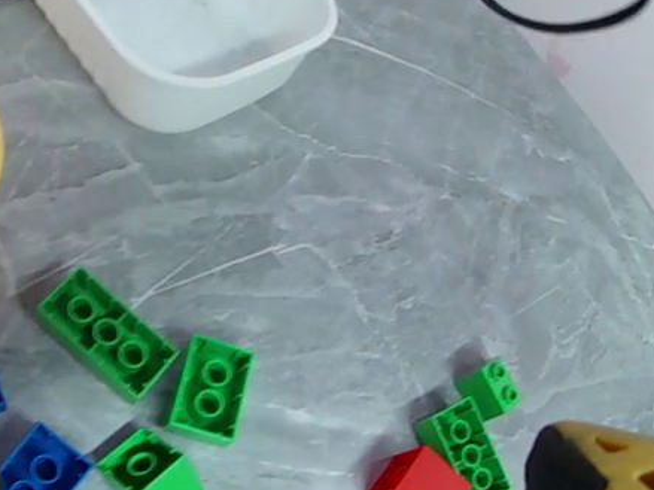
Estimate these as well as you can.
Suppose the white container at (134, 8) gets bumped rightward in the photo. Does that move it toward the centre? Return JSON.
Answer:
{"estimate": "yes"}
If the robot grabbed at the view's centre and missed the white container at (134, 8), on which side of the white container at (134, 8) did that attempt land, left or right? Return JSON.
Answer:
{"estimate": "right"}
